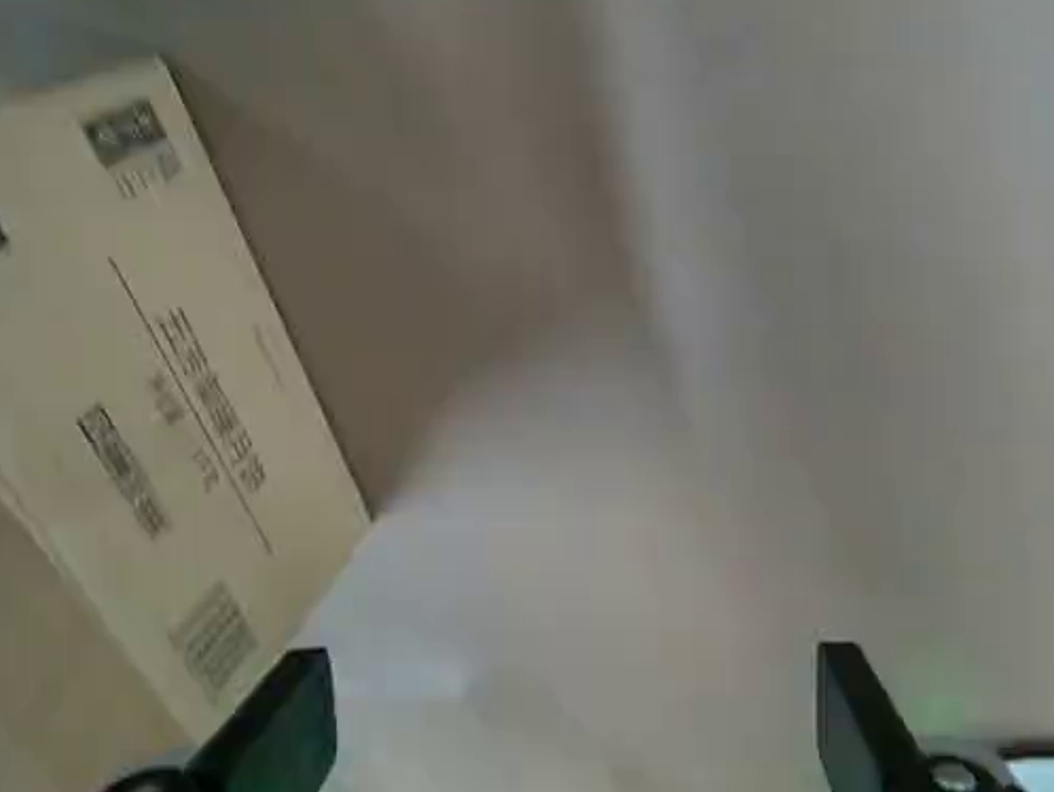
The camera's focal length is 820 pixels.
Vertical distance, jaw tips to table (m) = 0.280
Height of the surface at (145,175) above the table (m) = 0.067
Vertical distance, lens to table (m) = 0.380
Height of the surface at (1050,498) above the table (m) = 0.000
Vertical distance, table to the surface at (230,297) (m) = 0.049
